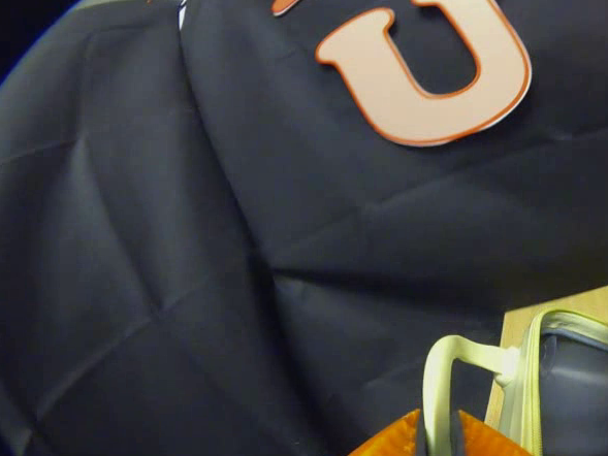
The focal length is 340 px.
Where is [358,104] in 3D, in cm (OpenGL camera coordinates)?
(8.2, 26.0, -57.5)

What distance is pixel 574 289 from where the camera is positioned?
0.474 metres

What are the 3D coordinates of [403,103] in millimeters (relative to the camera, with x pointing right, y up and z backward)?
(151, 249, -523)

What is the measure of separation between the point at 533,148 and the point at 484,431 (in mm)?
512

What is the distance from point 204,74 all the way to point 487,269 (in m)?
0.816

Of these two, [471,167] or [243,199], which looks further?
[243,199]

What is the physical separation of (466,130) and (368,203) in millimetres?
238

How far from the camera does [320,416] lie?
61.6 cm

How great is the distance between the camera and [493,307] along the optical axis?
0.600 meters

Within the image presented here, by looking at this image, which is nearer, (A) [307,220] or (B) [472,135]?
(B) [472,135]

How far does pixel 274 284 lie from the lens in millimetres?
727

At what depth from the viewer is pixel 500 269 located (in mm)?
546

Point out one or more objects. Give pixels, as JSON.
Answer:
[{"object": "small pale yellow suitcase", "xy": [584, 409]}]

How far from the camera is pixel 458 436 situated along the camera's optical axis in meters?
0.092

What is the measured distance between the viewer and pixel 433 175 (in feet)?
1.777

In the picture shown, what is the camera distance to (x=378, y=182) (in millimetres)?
599

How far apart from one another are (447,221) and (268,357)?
0.461m
